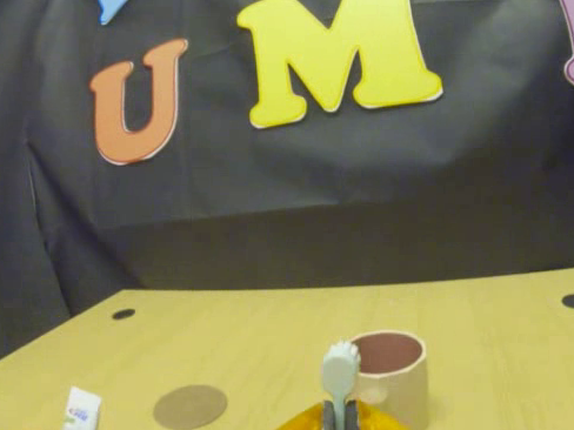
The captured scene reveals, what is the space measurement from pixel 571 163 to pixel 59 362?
94.3cm

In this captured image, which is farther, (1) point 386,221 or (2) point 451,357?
(1) point 386,221

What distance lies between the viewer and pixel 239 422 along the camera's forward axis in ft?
1.098

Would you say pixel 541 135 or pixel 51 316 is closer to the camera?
pixel 541 135

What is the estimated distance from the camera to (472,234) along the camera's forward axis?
22.86 inches

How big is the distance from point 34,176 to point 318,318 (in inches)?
35.84

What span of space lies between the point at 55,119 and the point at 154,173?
0.448 meters

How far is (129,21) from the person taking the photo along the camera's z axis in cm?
81.5

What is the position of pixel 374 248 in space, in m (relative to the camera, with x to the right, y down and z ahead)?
(0.153, 0.066, 0.644)

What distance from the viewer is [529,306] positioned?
44.1 centimetres

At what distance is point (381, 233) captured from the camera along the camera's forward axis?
0.634 m

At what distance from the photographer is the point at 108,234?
856 mm

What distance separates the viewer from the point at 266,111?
0.699 metres

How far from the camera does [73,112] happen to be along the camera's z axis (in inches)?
34.79

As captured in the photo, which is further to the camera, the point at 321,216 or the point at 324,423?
the point at 321,216

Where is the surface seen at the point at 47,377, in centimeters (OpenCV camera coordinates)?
(-40.2, 27.8, 46.3)

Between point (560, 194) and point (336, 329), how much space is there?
447 millimetres
